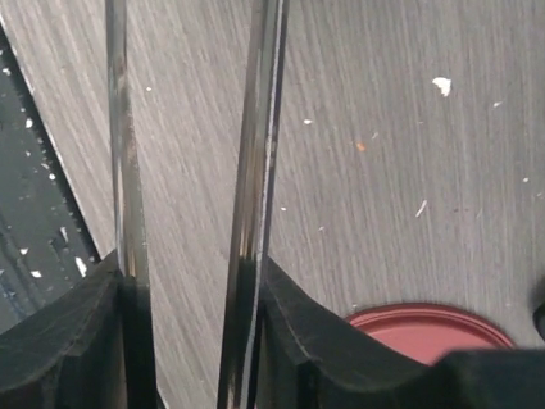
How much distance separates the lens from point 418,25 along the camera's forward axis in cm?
25.1

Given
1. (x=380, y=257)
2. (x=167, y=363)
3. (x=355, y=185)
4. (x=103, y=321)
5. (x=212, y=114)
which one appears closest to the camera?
(x=103, y=321)

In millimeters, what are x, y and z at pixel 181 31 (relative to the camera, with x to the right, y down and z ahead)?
(-42, -79, 248)

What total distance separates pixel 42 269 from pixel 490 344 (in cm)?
25.9

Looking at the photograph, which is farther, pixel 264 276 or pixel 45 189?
pixel 45 189

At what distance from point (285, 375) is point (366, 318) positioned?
0.823 ft

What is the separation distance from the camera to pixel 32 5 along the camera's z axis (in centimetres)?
23.9

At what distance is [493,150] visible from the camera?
0.28 metres

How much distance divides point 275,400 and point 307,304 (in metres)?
0.02

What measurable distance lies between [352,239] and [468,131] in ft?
0.26

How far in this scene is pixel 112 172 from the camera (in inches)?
11.01

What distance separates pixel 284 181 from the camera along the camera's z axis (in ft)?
0.94

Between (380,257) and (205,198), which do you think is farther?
(380,257)

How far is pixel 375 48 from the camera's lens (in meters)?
0.26

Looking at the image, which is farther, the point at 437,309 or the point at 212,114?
the point at 437,309

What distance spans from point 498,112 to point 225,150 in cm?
12.9

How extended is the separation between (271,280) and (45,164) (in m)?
0.20

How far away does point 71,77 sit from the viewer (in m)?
0.26

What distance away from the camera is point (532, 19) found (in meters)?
0.25

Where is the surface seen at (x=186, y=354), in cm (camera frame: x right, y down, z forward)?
(-5.5, 9.4, 34.5)

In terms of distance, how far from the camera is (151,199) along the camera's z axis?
0.953ft

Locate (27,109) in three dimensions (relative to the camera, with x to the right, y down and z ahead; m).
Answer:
(-0.122, -0.047, 0.263)

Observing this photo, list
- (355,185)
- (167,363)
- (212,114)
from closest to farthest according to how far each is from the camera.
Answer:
1. (212,114)
2. (355,185)
3. (167,363)
